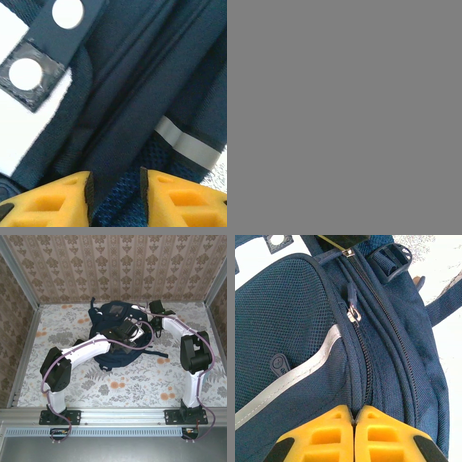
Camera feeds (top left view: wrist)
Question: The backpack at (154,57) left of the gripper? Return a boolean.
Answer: False

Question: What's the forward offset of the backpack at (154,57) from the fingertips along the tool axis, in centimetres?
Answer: Around 3.9 centimetres

